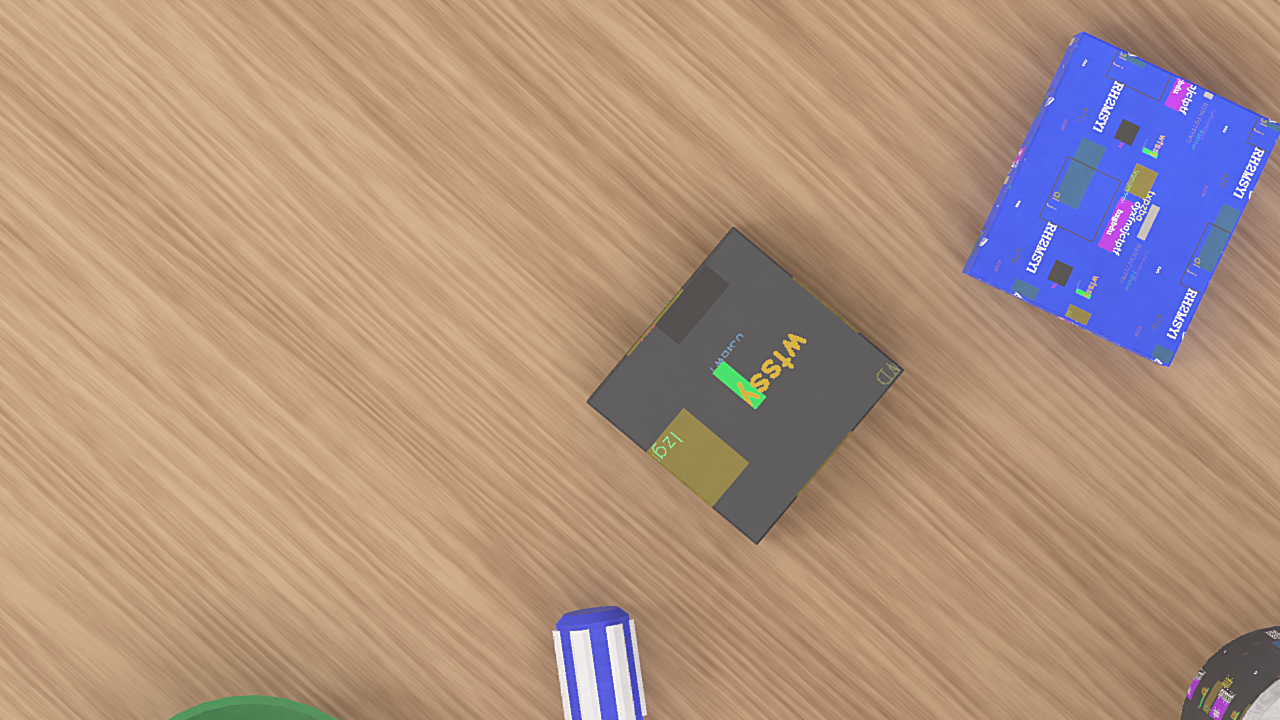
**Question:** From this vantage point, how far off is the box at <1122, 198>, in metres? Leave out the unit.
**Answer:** 1.21

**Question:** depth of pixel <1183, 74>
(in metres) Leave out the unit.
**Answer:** 1.24

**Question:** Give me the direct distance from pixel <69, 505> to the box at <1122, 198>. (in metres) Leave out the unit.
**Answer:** 0.38

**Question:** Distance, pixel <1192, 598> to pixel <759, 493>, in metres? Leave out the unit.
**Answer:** 0.16

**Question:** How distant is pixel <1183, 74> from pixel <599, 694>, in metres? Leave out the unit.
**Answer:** 0.30

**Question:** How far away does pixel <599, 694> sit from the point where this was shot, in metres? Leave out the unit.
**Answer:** 1.22

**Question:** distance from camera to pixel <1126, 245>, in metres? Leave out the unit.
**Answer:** 1.21

